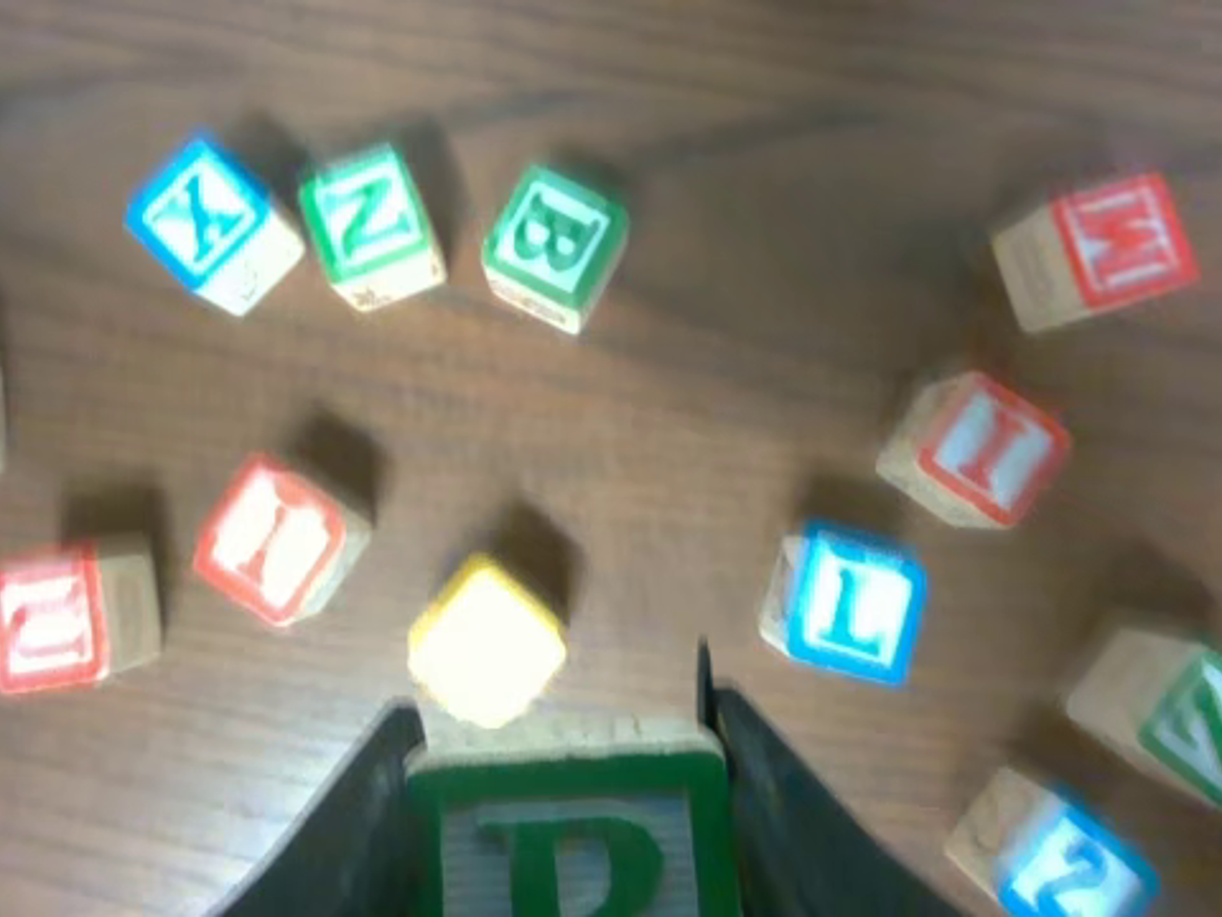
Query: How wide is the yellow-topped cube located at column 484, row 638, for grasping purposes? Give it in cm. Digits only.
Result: 3.5
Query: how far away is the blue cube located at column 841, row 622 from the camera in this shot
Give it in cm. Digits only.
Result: 20.5
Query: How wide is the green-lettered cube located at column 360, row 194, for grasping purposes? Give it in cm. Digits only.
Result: 2.9
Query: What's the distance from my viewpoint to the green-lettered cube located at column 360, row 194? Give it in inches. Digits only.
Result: 8.5
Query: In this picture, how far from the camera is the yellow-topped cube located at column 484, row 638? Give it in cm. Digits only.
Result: 20.8
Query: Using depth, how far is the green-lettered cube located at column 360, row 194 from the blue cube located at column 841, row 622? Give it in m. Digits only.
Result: 0.165
